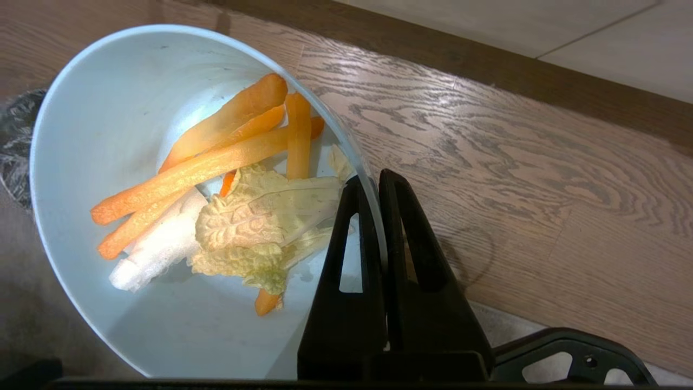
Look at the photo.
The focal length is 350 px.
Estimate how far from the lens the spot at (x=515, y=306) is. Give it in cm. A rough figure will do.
~73 cm
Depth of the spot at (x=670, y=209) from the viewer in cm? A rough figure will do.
~65 cm
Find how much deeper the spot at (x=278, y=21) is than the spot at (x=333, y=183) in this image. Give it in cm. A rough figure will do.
~57 cm
